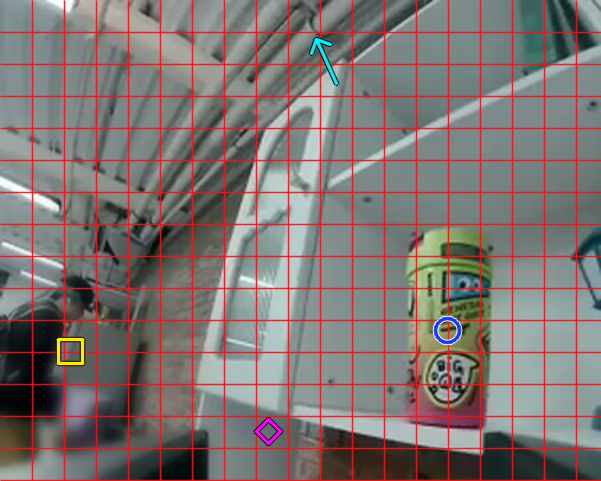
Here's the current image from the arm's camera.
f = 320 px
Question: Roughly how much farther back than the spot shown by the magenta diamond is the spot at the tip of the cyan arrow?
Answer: Approximately 56 cm

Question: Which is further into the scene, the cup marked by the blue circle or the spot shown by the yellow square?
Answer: The spot shown by the yellow square

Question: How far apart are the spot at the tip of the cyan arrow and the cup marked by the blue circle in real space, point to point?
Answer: Approximately 126 cm

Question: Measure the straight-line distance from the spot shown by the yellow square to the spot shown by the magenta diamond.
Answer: Approximately 232 cm

